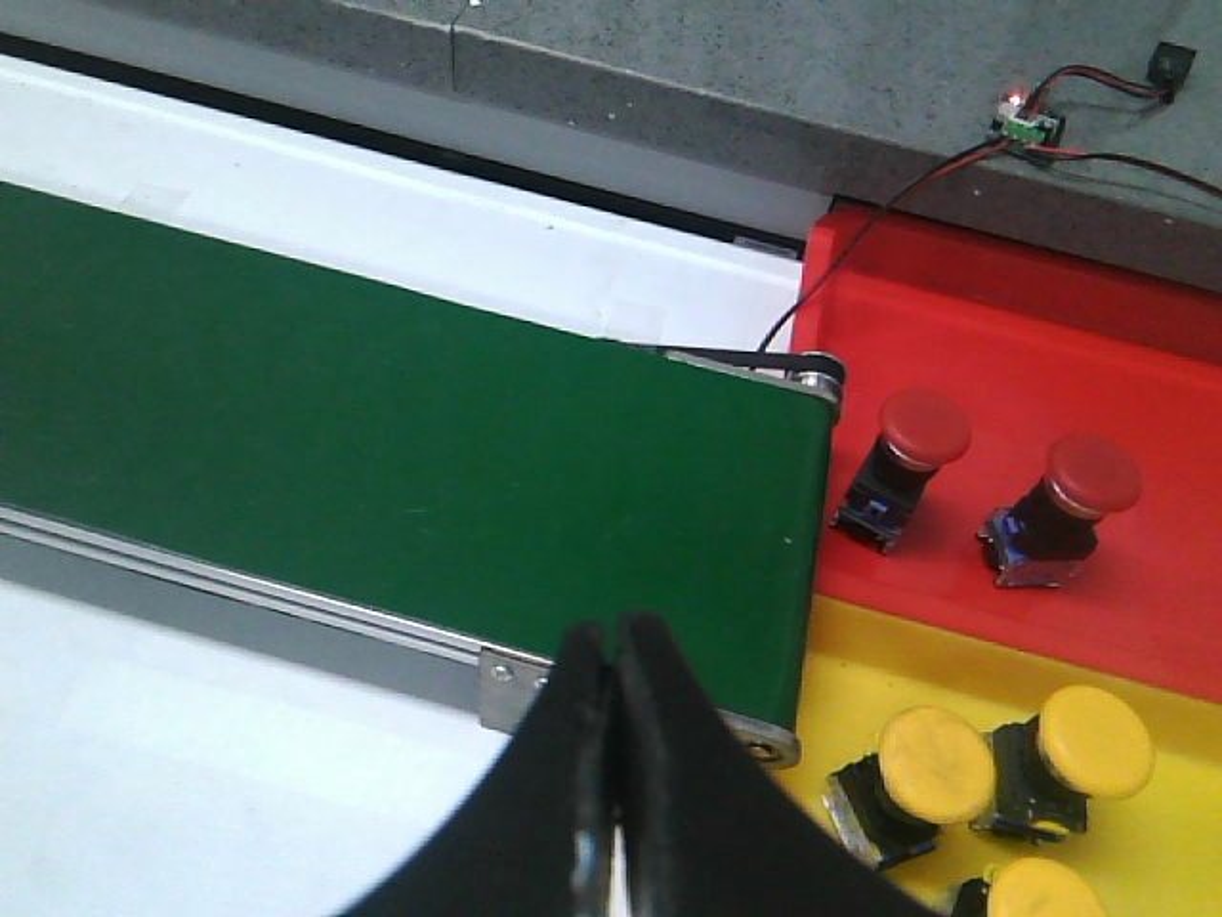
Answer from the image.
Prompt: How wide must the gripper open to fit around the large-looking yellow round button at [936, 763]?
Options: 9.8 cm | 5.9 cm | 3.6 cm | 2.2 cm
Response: 3.6 cm

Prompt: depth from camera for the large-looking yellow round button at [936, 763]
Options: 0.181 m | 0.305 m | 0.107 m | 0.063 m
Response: 0.305 m

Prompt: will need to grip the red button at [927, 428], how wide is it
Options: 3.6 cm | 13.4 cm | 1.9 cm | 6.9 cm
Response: 3.6 cm

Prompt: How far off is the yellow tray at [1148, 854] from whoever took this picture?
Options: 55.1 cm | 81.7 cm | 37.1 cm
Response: 37.1 cm

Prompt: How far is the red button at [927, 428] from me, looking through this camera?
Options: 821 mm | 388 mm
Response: 388 mm

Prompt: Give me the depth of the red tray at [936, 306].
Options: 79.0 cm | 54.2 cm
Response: 54.2 cm

